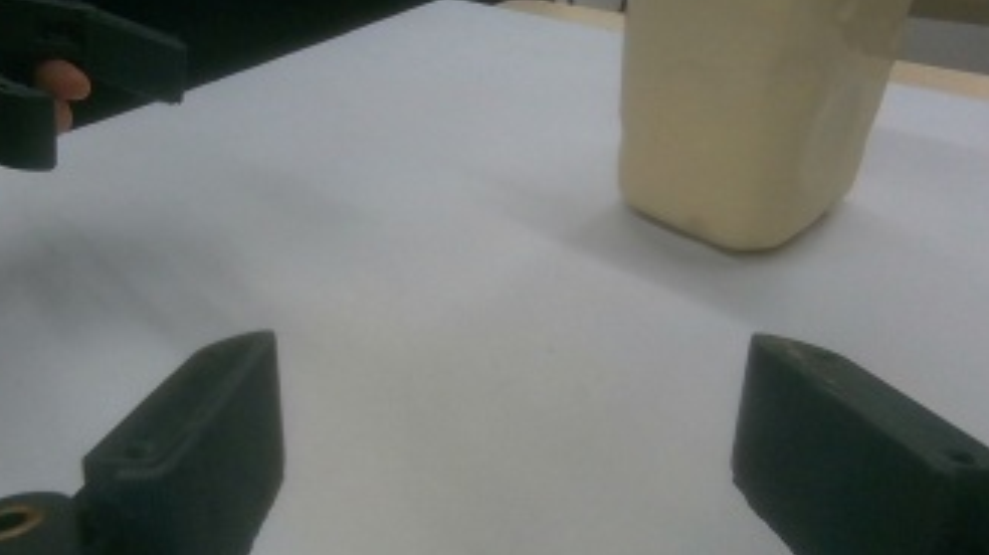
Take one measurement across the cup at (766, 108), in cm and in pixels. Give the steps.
Physical size ~ 9.8 cm
Endpoints: (622, 108), (878, 108)
Size in pixels = 878 - 622 = 256 px
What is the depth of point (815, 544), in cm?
8.2
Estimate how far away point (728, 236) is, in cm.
26.9
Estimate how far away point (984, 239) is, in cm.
26.8
